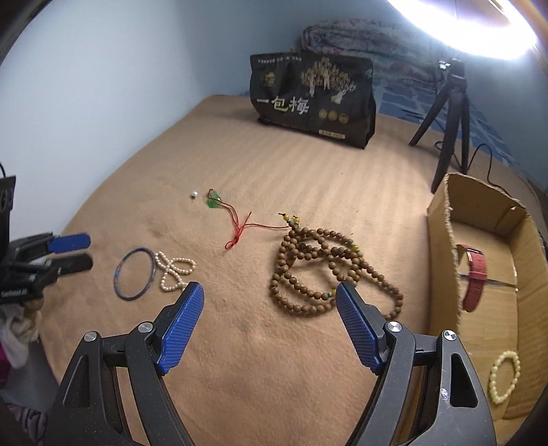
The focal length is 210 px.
Along the viewing direction, how far away is the black printed gift bag at pixel column 313, row 97?
A. 46 centimetres
B. 12 centimetres
C. 19 centimetres
D. 30 centimetres
D
How far is the open cardboard box at pixel column 445, row 247 from me, looking through this camera?
A. 9 centimetres
B. 19 centimetres
C. 13 centimetres
D. 28 centimetres
C
Would you say the green pendant at pixel column 213, row 200 lies more than 20 centimetres from where the camera is?
A. Yes
B. No
A
What's the z-distance of the spot at column 216, row 53 from the camera?
A. 48 centimetres
B. 133 centimetres
C. 80 centimetres
A
How far is the spot at column 350, row 109 from me, looking through this camera?
A. 14 centimetres
B. 7 centimetres
C. 27 centimetres
C
Which is farther away in this picture, the spot at column 144, row 289 or the spot at column 145, row 186?
A. the spot at column 145, row 186
B. the spot at column 144, row 289
A
From where the camera sits, does the spot at column 332, row 145 lie nearer than the spot at column 215, row 54?
A. No
B. Yes
B
depth of the spot at column 246, row 312
A. 32 centimetres
B. 17 centimetres
B
